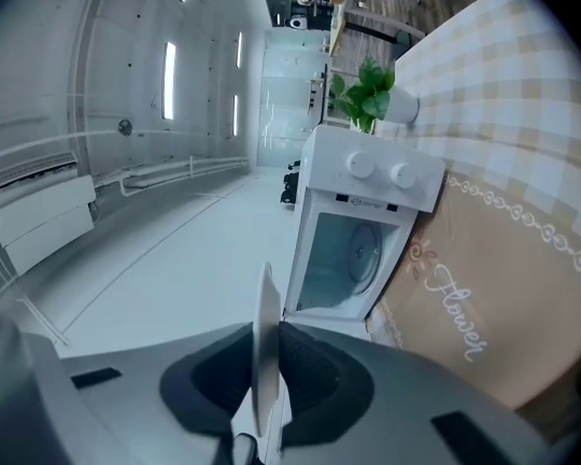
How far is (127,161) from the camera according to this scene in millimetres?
1749

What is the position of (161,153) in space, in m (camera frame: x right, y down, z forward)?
(-2.475, -1.636, 2.484)

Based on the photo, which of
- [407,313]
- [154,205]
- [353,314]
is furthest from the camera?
[154,205]

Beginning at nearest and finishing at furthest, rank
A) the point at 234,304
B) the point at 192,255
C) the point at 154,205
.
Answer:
the point at 234,304 → the point at 192,255 → the point at 154,205

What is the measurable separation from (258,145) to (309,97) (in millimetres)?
2118

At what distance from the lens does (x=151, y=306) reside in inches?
24.82

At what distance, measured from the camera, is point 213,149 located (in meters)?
4.351

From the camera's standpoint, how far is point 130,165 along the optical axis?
182.4cm

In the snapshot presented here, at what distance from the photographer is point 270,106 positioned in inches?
166.46

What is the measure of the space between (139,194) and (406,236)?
10.210 ft

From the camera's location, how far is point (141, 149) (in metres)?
1.969

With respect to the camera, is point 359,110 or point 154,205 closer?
point 359,110

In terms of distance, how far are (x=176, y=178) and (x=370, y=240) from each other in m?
2.618

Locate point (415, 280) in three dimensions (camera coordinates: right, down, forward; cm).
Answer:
(26.3, 9.3, 29.1)

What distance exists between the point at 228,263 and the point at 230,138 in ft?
15.774

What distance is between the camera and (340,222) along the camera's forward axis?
563mm

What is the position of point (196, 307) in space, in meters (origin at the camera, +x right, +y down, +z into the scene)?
(-0.489, 0.391, 0.711)

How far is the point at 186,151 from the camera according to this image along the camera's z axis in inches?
126.98

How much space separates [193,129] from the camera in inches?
127.48

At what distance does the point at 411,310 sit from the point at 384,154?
0.302m

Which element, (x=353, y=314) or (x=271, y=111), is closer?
(x=353, y=314)

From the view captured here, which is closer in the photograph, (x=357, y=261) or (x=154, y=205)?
(x=357, y=261)

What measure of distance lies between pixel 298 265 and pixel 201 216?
177.7 centimetres
